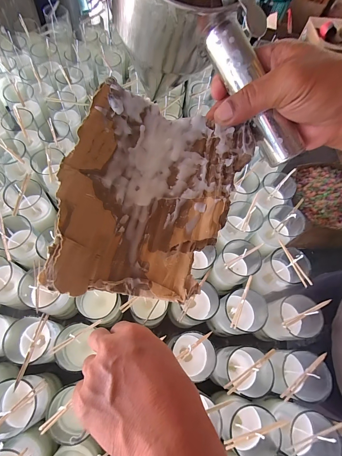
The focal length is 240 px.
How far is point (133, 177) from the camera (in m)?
0.151
